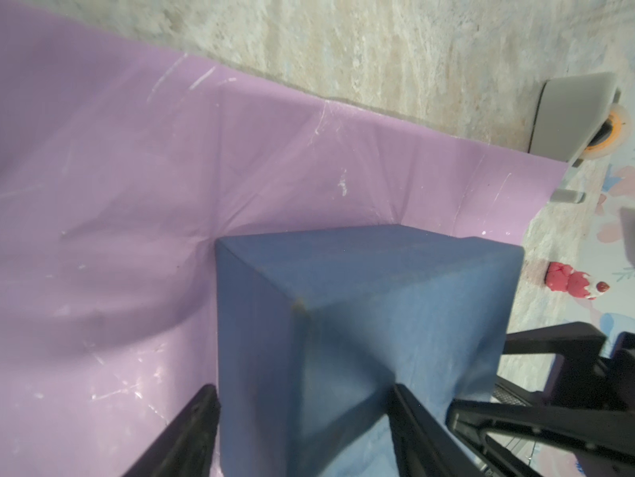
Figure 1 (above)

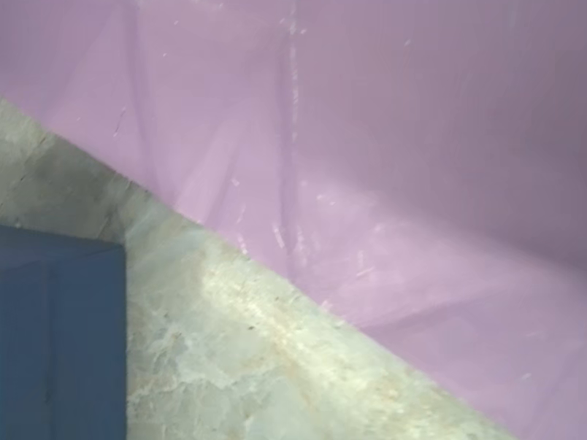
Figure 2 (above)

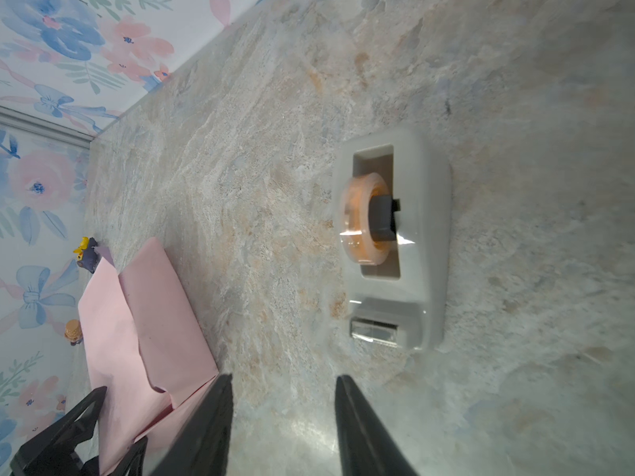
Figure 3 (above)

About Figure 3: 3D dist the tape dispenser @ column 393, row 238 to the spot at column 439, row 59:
12.3 cm
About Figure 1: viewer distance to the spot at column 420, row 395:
10.3 cm
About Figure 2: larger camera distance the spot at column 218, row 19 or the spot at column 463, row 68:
the spot at column 218, row 19
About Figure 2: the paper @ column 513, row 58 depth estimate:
16.3 cm
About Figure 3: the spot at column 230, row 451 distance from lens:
26.1 cm
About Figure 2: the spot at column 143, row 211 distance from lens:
21.9 cm
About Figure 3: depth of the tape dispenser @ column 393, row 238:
14.9 cm
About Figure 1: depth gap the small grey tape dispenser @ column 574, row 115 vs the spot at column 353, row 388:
19.1 cm
